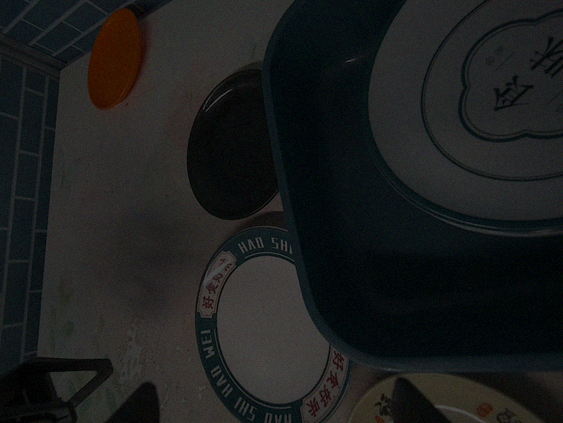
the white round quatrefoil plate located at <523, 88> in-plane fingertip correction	right by 154mm and up by 77mm
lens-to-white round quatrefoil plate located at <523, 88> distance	176mm
